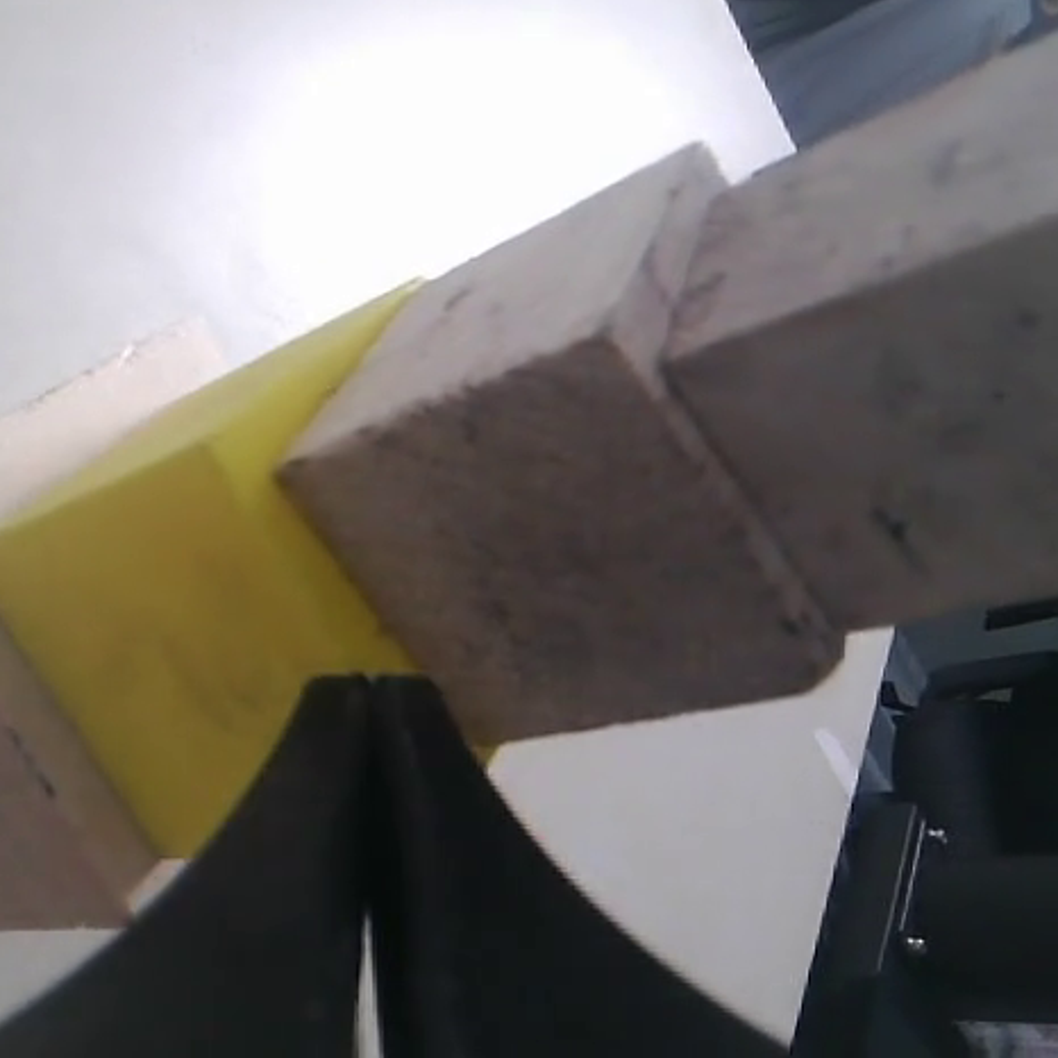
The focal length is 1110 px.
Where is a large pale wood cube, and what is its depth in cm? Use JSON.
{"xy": [884, 355], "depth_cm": 10.1}
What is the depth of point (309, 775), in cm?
9.3
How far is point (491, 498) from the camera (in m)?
0.123
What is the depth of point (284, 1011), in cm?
6.2
